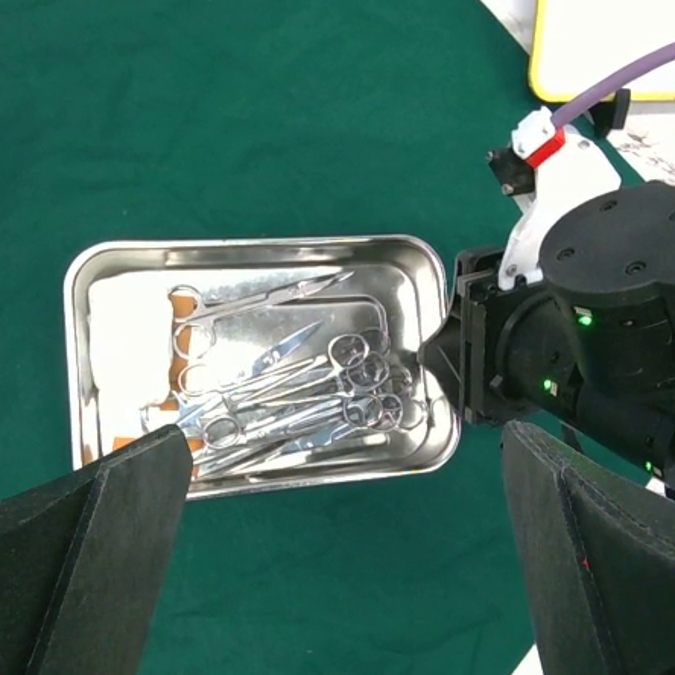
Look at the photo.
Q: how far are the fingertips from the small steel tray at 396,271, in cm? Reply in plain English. The Euclidean distance from the gripper fingertips to the small steel tray at 396,271 is 30.8 centimetres.
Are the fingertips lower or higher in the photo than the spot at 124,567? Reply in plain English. The fingertips are higher in the photo.
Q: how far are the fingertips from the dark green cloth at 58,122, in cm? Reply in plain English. The Euclidean distance from the gripper fingertips to the dark green cloth at 58,122 is 37.1 centimetres.
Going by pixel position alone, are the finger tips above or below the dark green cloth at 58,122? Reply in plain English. The finger tips appear below the dark green cloth at 58,122 in the 2D image.
